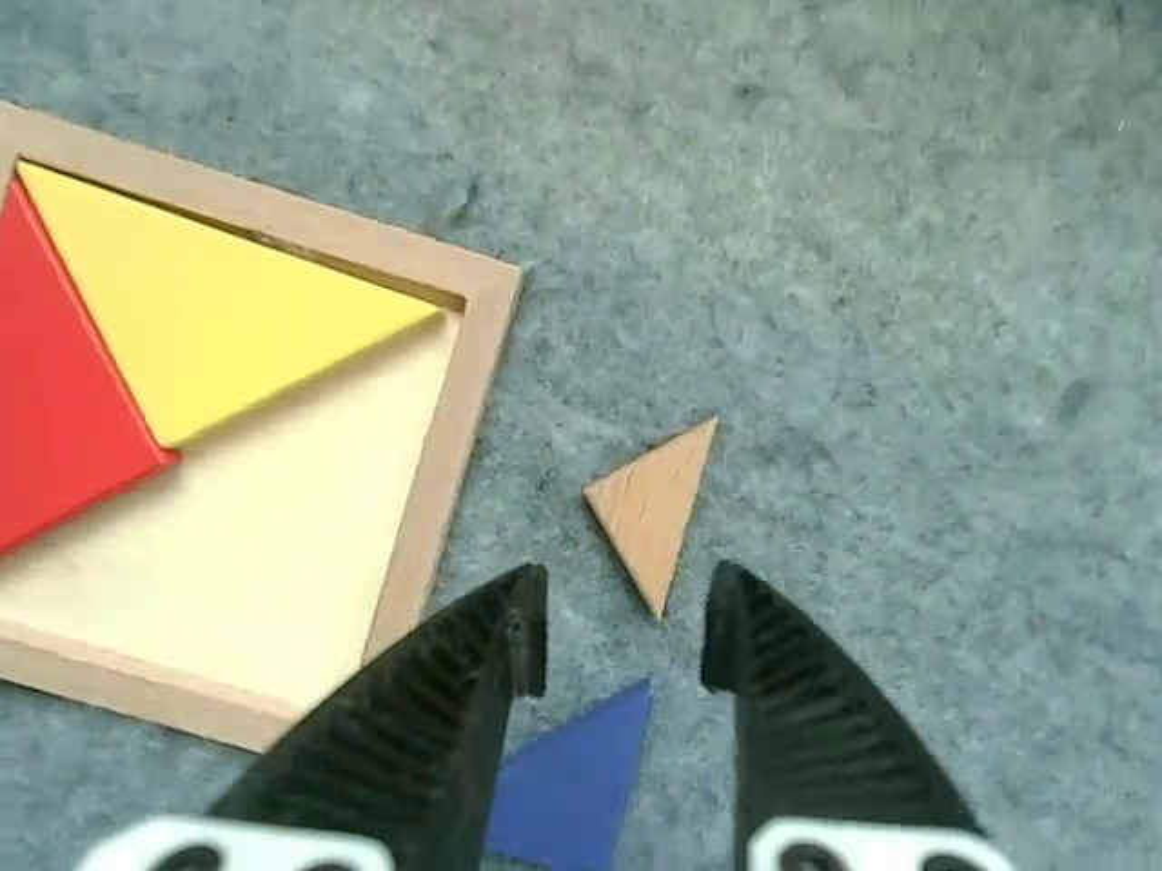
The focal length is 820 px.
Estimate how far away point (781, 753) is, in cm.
8.6
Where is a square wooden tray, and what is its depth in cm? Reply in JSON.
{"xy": [476, 354], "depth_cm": 17.8}
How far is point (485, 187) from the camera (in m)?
0.18
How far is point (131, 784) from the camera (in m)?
0.19
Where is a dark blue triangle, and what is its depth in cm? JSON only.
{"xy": [572, 782], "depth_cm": 18.2}
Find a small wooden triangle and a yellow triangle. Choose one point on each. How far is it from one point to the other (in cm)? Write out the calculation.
Small wooden triangle: pixel (654, 510), depth ~ 18.0 cm
Yellow triangle: pixel (202, 300), depth ~ 17.7 cm
Offset across the image ~ 10.8 cm
Depth offset = 18.0 - 17.7 = 0.3 cm
Distance = sqrt(offset across the image**2 + depth offset**2) = sqrt(10.8**2 + 0.3**2) = 10.8 cm
